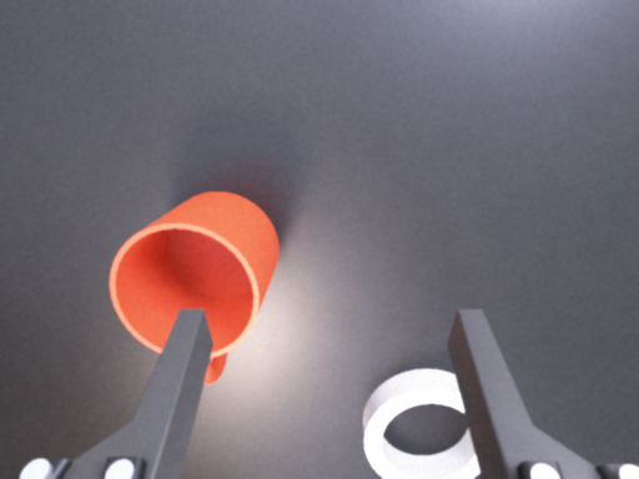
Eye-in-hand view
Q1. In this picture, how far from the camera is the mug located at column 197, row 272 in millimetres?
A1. The depth is 318 millimeters.

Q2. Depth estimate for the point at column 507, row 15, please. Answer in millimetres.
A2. It's roughly 258 millimeters from the lens.

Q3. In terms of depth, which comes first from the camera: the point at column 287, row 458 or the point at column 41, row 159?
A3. Going with the point at column 41, row 159.

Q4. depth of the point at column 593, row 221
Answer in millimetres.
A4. Maybe 296 millimeters.

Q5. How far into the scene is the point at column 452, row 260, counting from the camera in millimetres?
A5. 310 millimeters, roughly.

